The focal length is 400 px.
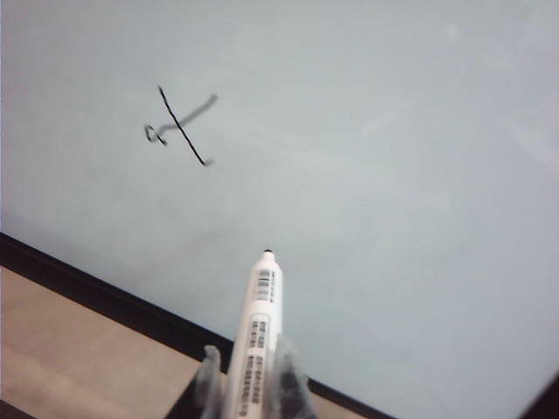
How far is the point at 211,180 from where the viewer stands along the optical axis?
0.34m

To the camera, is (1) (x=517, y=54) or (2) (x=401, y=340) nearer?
(1) (x=517, y=54)

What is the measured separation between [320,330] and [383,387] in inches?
2.96

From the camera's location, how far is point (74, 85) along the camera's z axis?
1.142 feet

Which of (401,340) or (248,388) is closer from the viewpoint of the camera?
(248,388)

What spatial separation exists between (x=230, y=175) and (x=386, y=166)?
127 mm

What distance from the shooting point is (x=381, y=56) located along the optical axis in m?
0.26

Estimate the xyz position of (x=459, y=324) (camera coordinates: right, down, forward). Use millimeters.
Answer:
(136, 90, 309)

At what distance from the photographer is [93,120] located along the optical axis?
0.35m

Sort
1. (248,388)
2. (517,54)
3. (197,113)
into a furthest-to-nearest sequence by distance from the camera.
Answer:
(197,113)
(517,54)
(248,388)

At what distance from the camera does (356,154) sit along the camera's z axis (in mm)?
285

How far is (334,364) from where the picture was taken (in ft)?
1.18

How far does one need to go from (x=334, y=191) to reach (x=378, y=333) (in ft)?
0.42

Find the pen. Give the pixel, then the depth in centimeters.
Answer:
(254,350), 9.5 centimeters

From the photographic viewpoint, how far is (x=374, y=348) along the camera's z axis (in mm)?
340

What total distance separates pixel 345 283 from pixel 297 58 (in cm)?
17.8

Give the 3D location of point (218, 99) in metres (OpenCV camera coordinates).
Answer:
(-0.051, -0.085, 0.310)

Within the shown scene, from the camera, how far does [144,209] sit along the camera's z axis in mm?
368
